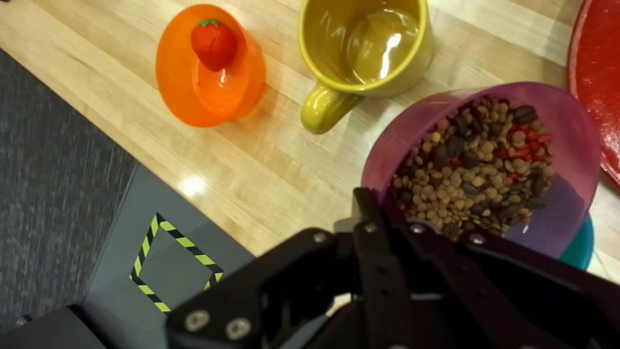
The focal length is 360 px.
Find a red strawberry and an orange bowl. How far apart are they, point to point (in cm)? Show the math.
Red strawberry: at (214, 46), depth ≈ 35.5 cm
Orange bowl: at (174, 72), depth ≈ 39.1 cm
Offset across the image ≈ 5.6 cm
Depth offset = 39.1 − 35.5 = 3.6 cm
Straight-line distance = √(offset across the image² + depth offset²) = √(5.6² + 3.6²) = 6.7 cm
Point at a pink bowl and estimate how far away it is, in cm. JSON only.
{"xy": [579, 131], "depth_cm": 17.5}
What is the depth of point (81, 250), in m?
2.190
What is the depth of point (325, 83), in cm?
24.9
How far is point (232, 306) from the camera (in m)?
0.088
